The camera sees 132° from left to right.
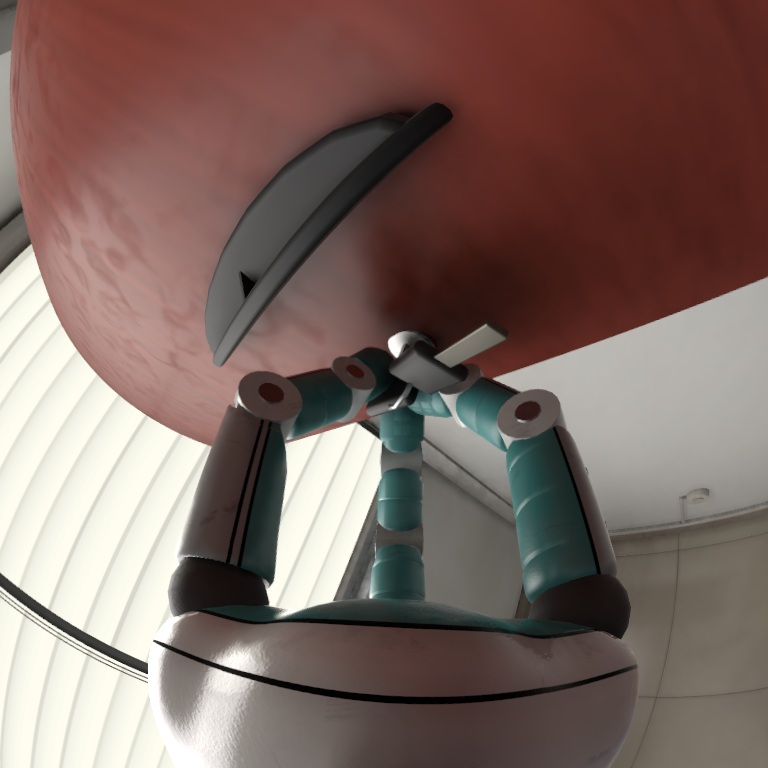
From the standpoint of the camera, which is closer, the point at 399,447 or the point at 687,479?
the point at 399,447

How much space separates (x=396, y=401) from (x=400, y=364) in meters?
0.02

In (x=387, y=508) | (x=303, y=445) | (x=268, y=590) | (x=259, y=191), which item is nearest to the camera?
(x=259, y=191)

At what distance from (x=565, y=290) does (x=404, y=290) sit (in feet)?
0.18

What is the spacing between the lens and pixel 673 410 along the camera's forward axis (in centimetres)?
49.5

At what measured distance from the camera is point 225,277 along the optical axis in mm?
107

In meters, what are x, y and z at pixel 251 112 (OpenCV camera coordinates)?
(-0.034, -0.071, 0.061)

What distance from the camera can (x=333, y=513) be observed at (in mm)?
767

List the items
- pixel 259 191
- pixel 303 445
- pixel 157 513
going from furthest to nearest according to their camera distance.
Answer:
pixel 303 445 → pixel 157 513 → pixel 259 191

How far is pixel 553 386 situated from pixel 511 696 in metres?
0.64

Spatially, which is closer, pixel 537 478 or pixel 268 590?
pixel 537 478

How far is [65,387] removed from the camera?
0.44 meters

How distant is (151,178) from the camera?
0.08 m

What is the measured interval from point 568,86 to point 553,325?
3.49 inches

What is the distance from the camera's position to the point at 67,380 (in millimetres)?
449

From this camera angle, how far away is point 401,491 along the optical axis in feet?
0.40

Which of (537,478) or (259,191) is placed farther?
(259,191)

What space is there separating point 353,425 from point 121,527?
61.9cm

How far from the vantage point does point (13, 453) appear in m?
0.34

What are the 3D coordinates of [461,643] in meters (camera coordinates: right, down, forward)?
(0.007, 0.024, 0.024)

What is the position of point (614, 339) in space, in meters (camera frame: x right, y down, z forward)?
(0.374, -0.072, 0.447)

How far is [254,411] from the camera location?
0.07 meters

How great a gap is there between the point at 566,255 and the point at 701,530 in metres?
1.53
